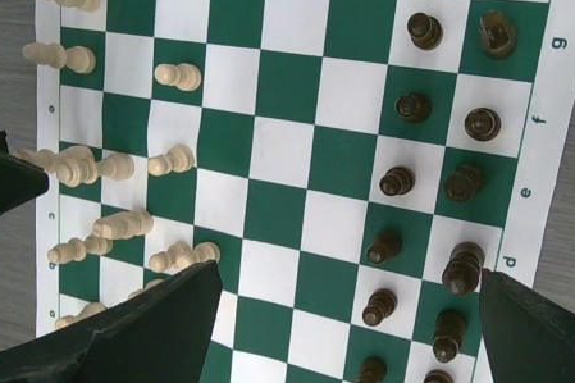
Fingertips to the board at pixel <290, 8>, what's the distance, in inches? Spell it out.
Seven inches

In this wrist-cam shot, is the dark brown pawn at pixel <372, 370> right of the fingers? True or false?
True

Would the gripper still be short of the dark brown pawn at pixel <372, 370> after advancing 0.64 inches in the direction it points? True or false?
True

